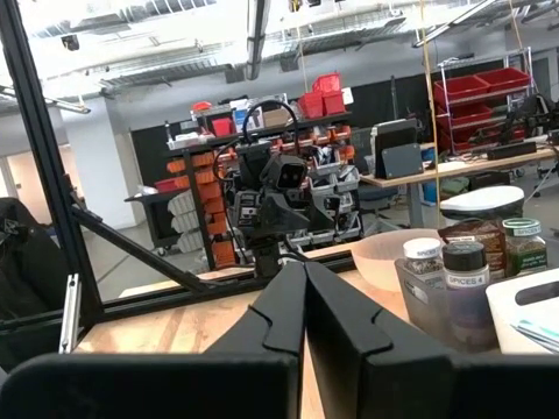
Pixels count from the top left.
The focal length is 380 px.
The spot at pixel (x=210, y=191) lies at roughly 2.77 meters from the camera.
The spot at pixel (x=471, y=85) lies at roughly 4.77 meters from the camera.
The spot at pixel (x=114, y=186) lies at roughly 4.99 meters from the camera.
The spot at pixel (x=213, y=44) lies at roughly 4.64 meters from the camera.
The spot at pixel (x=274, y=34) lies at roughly 4.73 meters from the camera.
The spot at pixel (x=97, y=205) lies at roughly 5.00 meters from the camera.
